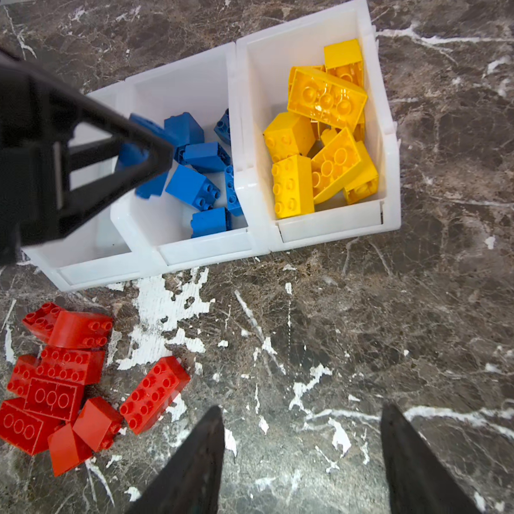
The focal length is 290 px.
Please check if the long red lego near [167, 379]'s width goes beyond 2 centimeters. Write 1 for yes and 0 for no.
1
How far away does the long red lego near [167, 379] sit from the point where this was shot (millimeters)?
About 275 millimeters
